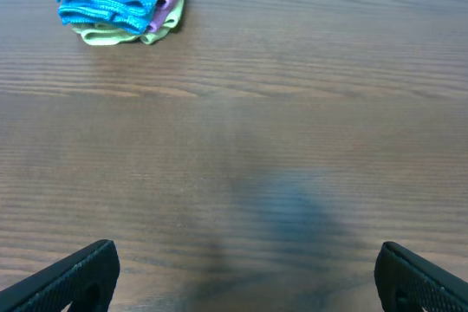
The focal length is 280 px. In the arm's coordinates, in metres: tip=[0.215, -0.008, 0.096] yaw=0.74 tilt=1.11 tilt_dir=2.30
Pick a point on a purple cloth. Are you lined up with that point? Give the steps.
Purple cloth: at (160, 16)
Where the gripper would land if lowered straight down: (237, 311)
Error right in the picture: about -0.105 m
Error up in the picture: about 0.322 m
Picture right, in the arm's axes = (cos(yaw), sin(yaw)) = (cos(0.74), sin(0.74)) = (0.738, 0.674)
Picture up, in the arm's axes = (-sin(yaw), cos(yaw)) = (-0.674, 0.738)
Move = error right * picture right + error up * picture up = -0.105 * (0.738, 0.674) + 0.322 * (-0.674, 0.738) = (-0.295, 0.167) m
New position = tip + move = (0.215, -0.008) + (-0.295, 0.167) = (-0.080, 0.159) m
Distance to move = sqrt((-0.295)^2 + 0.167^2) = 0.339 m
Lined up (within 0.02 m)? 0.339 >= 0.02, so no
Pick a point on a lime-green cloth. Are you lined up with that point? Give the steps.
Lime-green cloth: at (100, 34)
Where the gripper would land if lowered straight down: (237, 311)
Error right in the picture: about -0.175 m
Error up in the picture: about 0.296 m
Picture right, in the arm's axes = (cos(yaw), sin(yaw)) = (cos(0.74), sin(0.74)) = (0.738, 0.674)
Picture up, in the arm's axes = (-sin(yaw), cos(yaw)) = (-0.674, 0.738)
Move = error right * picture right + error up * picture up = -0.175 * (0.738, 0.674) + 0.296 * (-0.674, 0.738) = (-0.329, 0.100) m
New position = tip + move = (0.215, -0.008) + (-0.329, 0.100) = (-0.114, 0.092) m
Distance to move = sqrt((-0.329)^2 + 0.100^2) = 0.344 m
Lined up (within 0.02 m)? 0.344 >= 0.02, so no
